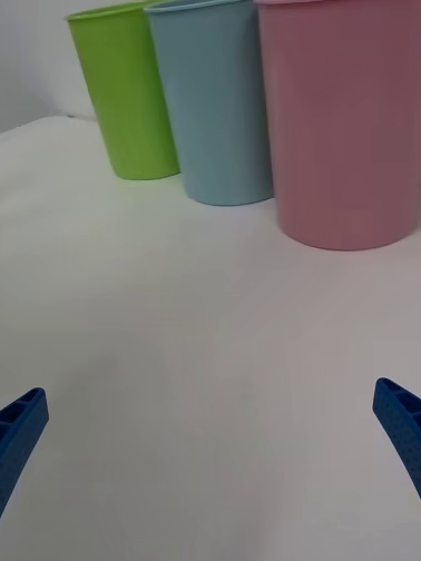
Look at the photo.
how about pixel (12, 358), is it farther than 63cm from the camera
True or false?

false

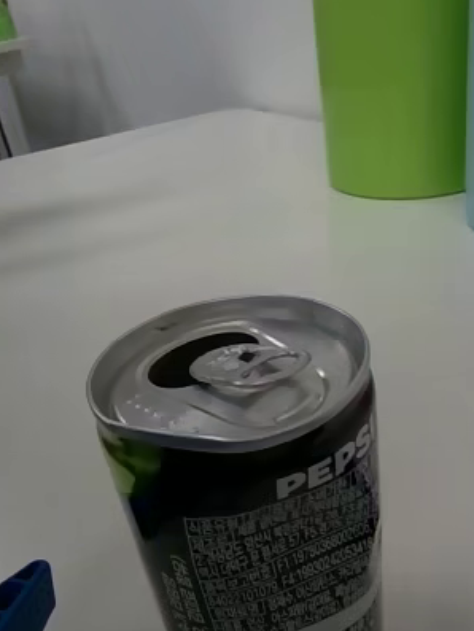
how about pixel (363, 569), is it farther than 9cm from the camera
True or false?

true

